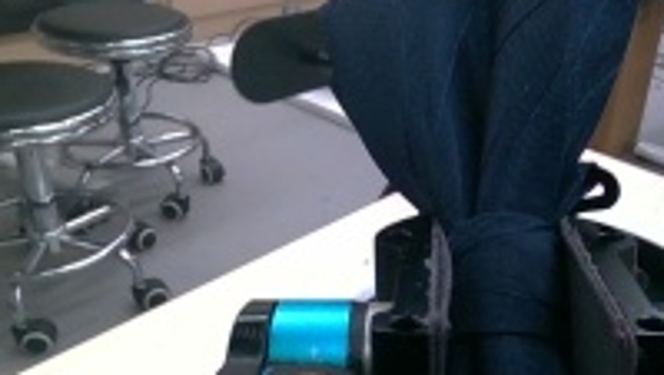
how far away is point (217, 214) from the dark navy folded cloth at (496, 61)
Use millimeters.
The vector from the dark navy folded cloth at (496, 61) to point (217, 214) has a length of 1687 millimeters.
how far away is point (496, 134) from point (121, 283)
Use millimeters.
The vector from point (121, 283) to point (496, 134) has a length of 1473 millimeters.
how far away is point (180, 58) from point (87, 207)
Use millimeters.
The vector from point (87, 207) to point (180, 58) has a length of 1261 millimeters.
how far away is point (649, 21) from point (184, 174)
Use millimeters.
The vector from point (184, 174) to point (649, 21) has a length of 1303 millimeters.
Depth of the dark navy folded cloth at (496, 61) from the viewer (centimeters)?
From the viewpoint of this photo, the dark navy folded cloth at (496, 61) is 10.4 centimeters away.
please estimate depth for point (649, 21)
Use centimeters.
The camera is separated from point (649, 21) by 188.5 centimeters.
